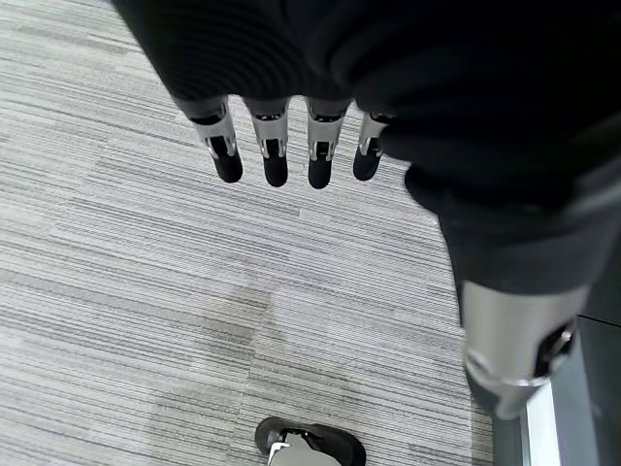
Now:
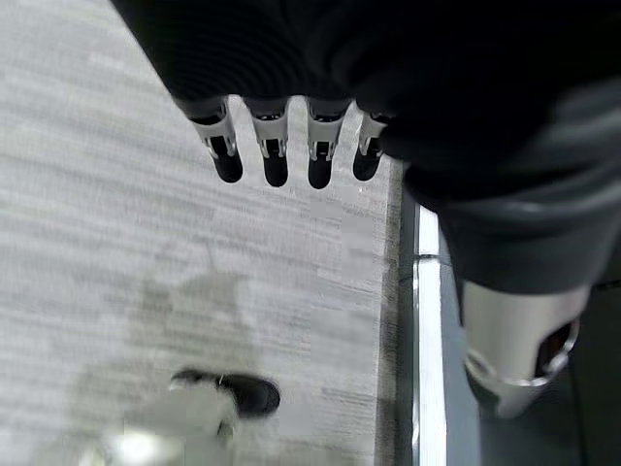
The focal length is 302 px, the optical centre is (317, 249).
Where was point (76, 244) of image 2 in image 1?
[170, 291]
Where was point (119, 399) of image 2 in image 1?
[210, 447]
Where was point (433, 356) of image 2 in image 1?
[541, 416]
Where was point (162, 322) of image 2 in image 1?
[244, 367]
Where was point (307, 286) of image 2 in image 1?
[384, 330]
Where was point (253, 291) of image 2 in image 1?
[328, 334]
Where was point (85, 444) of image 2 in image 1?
out of view
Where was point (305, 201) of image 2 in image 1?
[375, 240]
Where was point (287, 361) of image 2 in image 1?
[369, 411]
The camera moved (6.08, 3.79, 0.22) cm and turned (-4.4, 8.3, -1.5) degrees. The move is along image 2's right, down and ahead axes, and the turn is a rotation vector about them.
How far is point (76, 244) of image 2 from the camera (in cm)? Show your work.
Same point in image 1: (170, 291)
Lens distortion: small
Corrected for the turn = (170, 291) rotated by (4.4, -8.3, 1.5) degrees = (112, 265)
Parallax in x = 112 - 76 = 36 px
Pixels from centre = 112 - 317 = -205 px
Depth = (focal length · move right - pixels from centre · move ahead) / parallax = (302 · 6.08 - (-205) · 0.22) / 36 = (1836.16 - (-45.1)) / 36 = 1881.26 / 36 = 52.3 cm
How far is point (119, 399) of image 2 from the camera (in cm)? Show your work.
Same point in image 1: (210, 447)
Lens distortion: small
Corrected for the turn = (210, 447) rotated by (4.4, -8.3, 1.5) degrees = (159, 423)
Parallax in x = 159 - 119 = 40 px
Pixels from centre = 159 - 317 = -158 px
Depth = (focal length · move right - pixels from centre · move ahead) / parallax = (302 · 6.08 - (-158) · 0.22) / 40 = (1836.16 - (-34.76)) / 40 = 1870.92 / 40 = 46.8 cm
